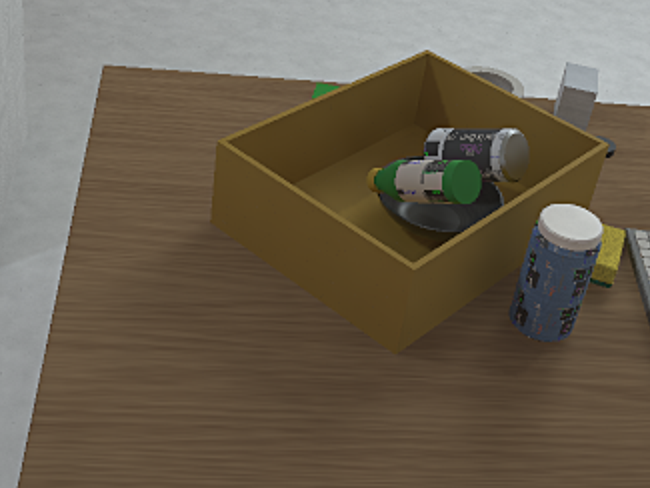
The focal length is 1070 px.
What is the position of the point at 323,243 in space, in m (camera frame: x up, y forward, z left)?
(0.001, 1.190, 0.002)

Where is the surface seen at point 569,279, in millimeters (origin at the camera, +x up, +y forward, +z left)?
(-38, 1162, -264)

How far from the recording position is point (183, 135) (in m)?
1.470

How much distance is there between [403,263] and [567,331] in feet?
0.765

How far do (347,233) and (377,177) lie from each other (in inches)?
7.01

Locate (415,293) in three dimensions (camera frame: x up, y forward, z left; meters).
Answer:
(-0.051, 1.136, -0.095)

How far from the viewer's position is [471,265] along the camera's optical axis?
3.978 feet

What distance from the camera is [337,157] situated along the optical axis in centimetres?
145.2

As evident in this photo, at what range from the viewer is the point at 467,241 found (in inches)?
46.07

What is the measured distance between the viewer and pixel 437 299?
118.8cm

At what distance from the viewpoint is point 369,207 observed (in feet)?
4.547

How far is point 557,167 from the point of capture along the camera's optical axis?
4.655 feet

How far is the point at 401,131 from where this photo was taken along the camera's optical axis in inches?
60.80

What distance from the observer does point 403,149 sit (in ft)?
4.943
